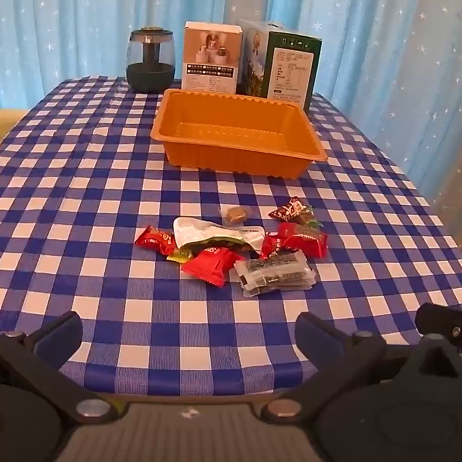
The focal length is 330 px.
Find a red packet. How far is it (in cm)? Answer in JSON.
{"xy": [155, 239], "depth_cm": 38.0}
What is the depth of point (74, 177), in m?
0.490
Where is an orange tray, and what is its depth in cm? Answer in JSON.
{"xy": [215, 131], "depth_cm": 62.1}
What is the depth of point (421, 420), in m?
0.045
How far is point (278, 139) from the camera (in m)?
0.619
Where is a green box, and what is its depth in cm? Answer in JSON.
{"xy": [279, 58], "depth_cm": 60.7}
